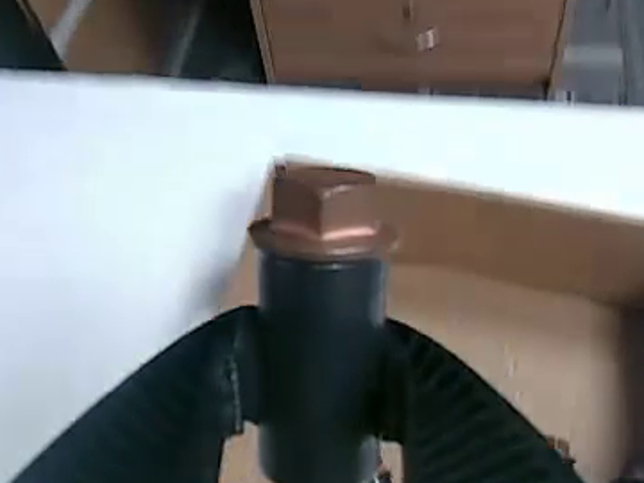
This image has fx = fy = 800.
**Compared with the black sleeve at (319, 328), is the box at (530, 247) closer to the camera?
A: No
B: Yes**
A

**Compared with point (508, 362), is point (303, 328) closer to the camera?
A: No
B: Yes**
B

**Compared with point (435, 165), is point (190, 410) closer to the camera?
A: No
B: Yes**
B

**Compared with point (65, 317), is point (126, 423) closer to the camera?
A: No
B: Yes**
B

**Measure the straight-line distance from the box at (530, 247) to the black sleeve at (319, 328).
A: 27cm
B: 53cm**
A

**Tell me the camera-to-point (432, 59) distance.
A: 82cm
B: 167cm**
B

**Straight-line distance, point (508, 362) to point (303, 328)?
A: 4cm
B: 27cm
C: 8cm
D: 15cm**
B

